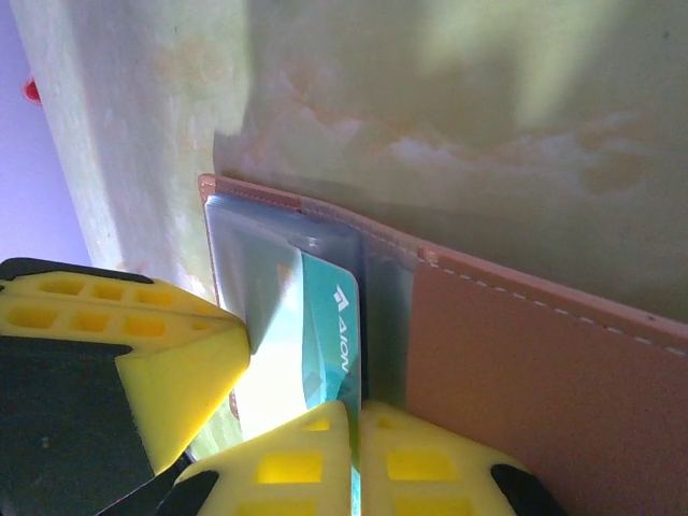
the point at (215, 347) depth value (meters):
0.114
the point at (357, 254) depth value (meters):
0.091
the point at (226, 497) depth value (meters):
0.057
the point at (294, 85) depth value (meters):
0.097
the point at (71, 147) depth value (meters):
0.378
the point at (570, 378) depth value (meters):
0.061
